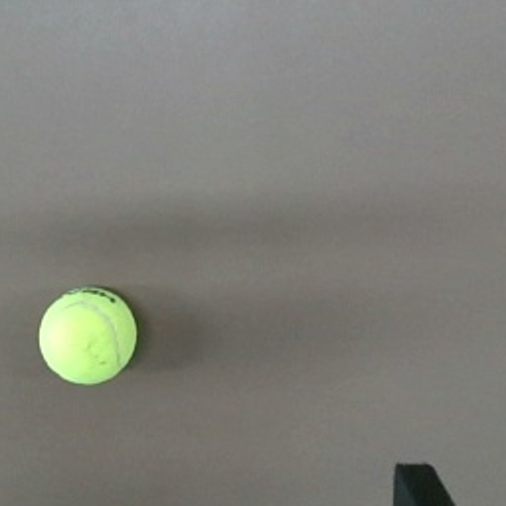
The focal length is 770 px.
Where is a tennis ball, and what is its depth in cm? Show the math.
Pixel: (87, 331)
Opposite edges: (87, 287), (87, 384)
Apparent size = 384 - 287 = 97 px
True size ≈ 6.4 cm
Depth = focal length · true size / apparent size = 770 · 6.4 / 97 = 50.8 cm
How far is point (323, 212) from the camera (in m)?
0.55
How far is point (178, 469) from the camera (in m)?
0.59
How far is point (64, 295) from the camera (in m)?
0.53
